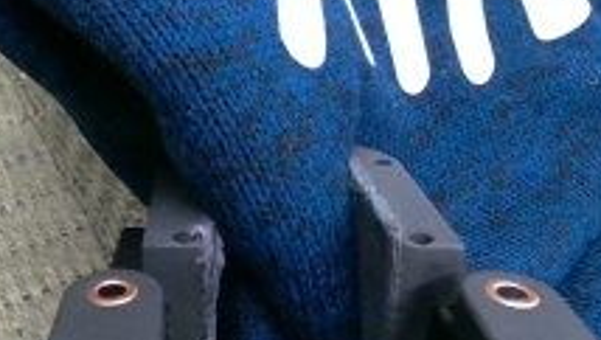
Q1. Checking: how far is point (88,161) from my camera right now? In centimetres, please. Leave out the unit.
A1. 28.8

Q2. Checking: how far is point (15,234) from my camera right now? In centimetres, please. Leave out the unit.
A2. 28.6

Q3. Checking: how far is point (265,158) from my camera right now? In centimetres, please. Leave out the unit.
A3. 8.3

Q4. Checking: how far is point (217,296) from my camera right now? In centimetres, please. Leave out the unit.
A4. 8.3

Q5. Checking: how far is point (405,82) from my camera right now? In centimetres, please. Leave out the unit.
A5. 11.8

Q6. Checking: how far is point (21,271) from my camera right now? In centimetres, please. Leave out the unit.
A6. 27.7

